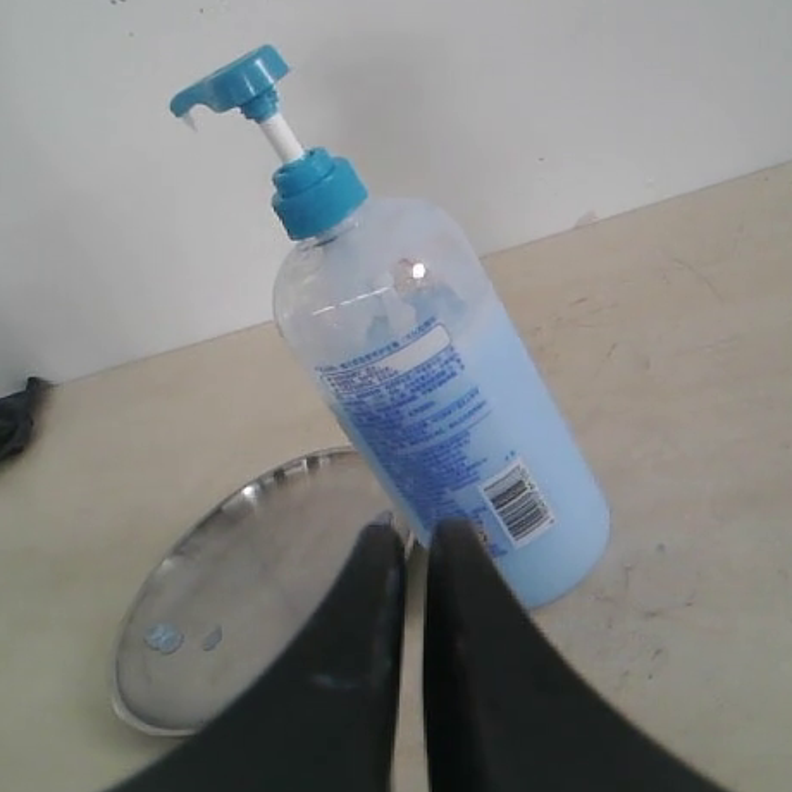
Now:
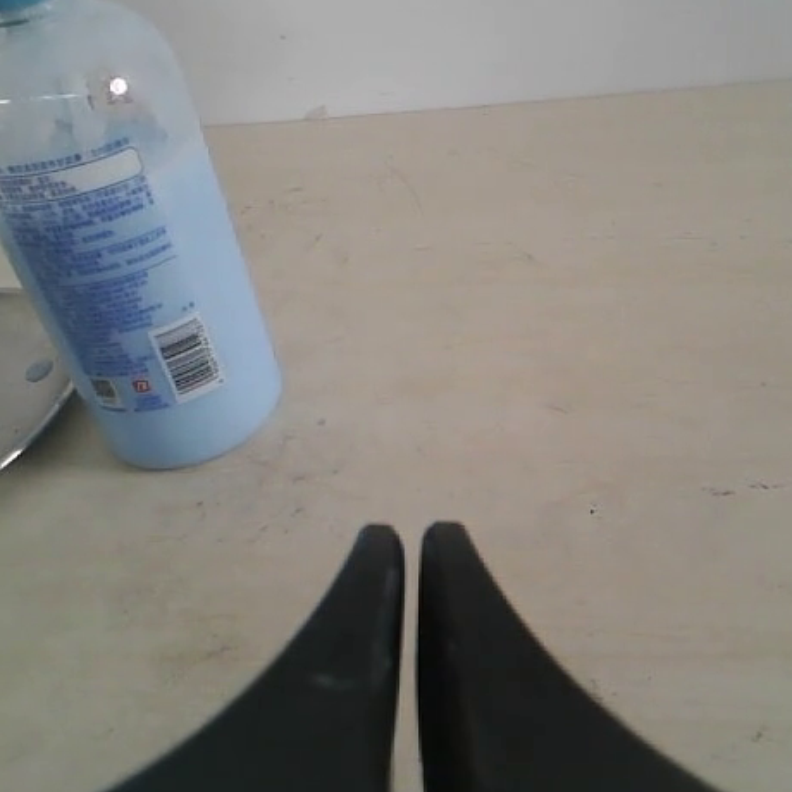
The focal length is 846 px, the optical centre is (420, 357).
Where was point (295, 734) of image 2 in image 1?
on the gripper
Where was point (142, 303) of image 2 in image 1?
[468, 461]
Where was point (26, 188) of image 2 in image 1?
[357, 379]
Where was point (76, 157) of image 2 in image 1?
[394, 344]
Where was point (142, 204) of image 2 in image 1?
[454, 371]
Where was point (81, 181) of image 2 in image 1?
[401, 363]
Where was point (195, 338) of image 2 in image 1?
[521, 484]
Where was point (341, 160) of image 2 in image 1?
[620, 262]
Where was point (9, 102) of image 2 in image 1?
[333, 308]
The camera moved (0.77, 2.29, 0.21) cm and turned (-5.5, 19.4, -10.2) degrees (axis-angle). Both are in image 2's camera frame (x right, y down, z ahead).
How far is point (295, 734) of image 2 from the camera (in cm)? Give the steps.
Same point in image 1: it moves with the camera, so can't triangulate
Estimated depth ≈ 6.8 cm
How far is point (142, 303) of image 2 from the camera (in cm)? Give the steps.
Same point in image 1: (468, 461)
Lens distortion: small
Corrected for the turn = (468, 461) rotated by (5.5, -19.4, 10.2) degrees = (164, 362)
Disparity in y = 362 - 303 = 59 px
Pixels from centre = 362 - 357 = 5 px
Depth = (focal length · move down - pixels from centre · move ahead) / disparity = (846 · 2.29 - 5 · 0.21) / 59 = (1937.34 - 1.05) / 59 = 1936.29 / 59 = 32.8 cm
